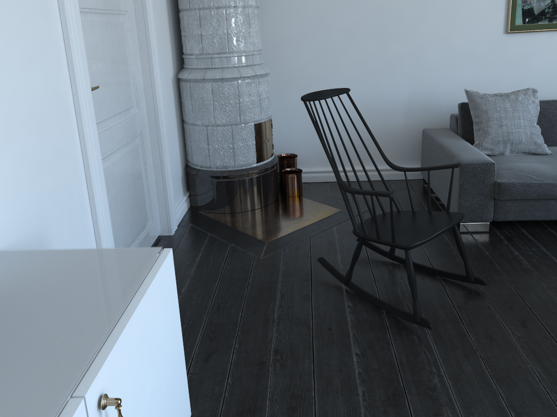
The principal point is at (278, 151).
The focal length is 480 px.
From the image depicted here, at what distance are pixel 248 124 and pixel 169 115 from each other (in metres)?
0.57

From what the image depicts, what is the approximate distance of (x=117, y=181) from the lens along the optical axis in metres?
2.59

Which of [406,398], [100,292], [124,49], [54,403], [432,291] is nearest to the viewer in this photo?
[406,398]

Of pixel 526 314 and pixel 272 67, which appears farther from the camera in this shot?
pixel 272 67

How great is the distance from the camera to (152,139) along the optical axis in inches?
124

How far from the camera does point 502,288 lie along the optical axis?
8.09ft

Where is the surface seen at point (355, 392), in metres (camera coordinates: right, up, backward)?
(0.29, -0.92, -1.83)

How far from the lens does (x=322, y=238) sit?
3.15 metres

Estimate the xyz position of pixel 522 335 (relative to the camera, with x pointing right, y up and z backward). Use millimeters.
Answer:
(1068, -808, -2097)

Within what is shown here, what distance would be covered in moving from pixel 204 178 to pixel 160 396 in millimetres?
2378

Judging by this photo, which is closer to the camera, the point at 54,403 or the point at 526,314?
the point at 526,314

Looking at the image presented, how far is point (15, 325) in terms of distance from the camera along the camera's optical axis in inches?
342

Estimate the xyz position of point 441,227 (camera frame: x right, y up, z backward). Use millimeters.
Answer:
(777, -362, -2285)

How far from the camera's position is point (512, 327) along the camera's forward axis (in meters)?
2.15

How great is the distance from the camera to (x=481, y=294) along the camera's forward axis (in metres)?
2.42

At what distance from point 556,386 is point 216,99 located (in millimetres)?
2554

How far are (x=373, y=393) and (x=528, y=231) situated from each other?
6.03 ft

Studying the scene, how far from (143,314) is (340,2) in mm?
3241

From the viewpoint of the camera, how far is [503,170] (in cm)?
311

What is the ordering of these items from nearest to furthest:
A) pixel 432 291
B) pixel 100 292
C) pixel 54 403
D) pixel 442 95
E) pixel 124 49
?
pixel 432 291 < pixel 124 49 < pixel 442 95 < pixel 54 403 < pixel 100 292

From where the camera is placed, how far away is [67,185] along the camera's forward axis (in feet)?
6.38

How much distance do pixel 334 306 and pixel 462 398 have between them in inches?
29.4

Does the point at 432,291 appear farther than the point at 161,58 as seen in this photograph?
No
